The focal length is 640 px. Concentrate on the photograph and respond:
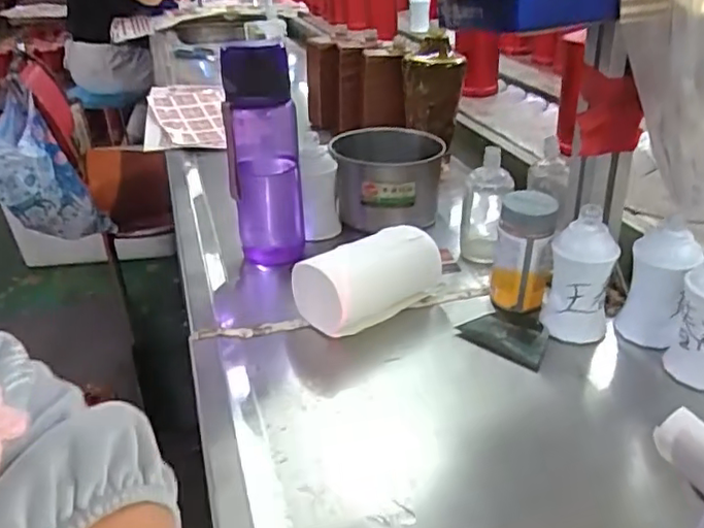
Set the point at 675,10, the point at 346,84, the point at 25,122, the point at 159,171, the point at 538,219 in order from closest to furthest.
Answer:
the point at 675,10 < the point at 538,219 < the point at 346,84 < the point at 25,122 < the point at 159,171

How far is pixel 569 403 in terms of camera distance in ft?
1.88

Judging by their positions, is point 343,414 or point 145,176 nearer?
point 343,414

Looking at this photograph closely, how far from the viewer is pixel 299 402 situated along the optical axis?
0.49 metres

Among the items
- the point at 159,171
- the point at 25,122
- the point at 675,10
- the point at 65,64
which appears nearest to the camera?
the point at 675,10

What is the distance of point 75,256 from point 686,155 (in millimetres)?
2026

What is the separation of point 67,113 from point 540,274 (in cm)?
147.2

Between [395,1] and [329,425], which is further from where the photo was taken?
[395,1]

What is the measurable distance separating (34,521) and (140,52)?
2.23 metres

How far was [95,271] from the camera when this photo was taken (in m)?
2.15

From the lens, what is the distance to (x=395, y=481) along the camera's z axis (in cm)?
61.1

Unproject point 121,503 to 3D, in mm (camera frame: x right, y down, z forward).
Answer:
(-87, 91, 247)

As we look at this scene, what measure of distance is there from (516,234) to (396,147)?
26.8cm

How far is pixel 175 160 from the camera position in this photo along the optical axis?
1.03 meters

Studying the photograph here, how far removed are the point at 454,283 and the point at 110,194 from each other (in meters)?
1.16

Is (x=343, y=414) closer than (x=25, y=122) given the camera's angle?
Yes

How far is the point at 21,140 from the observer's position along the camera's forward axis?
1222mm

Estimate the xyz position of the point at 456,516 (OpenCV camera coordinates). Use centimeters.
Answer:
(10.3, 24.8, 62.0)

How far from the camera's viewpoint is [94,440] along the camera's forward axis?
9.93 inches

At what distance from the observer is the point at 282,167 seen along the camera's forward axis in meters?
0.66

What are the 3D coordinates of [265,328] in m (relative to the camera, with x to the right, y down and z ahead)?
(-0.078, 0.059, 0.584)

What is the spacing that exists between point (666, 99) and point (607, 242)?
0.415 ft

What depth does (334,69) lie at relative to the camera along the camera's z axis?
108.2 centimetres
